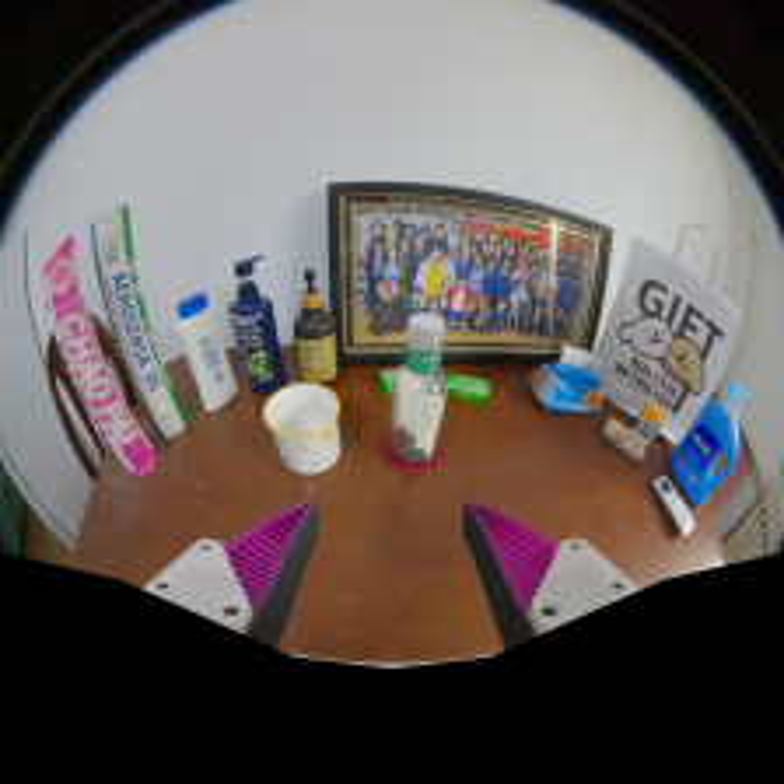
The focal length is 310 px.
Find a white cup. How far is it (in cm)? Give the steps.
Position in the image: (299, 418)
Edge pixels: (301, 383), (301, 474)
Span in pixels = 474 - 383 = 91 px
Real span ≈ 12.1 cm
Distance = focal length * real span / span in pixels = 310 * 12.1 / 91 = 41.2 cm
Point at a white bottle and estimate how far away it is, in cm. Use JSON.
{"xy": [204, 351], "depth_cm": 41.5}
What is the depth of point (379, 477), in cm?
39.7
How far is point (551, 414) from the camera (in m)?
0.506
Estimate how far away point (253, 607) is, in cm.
6.3
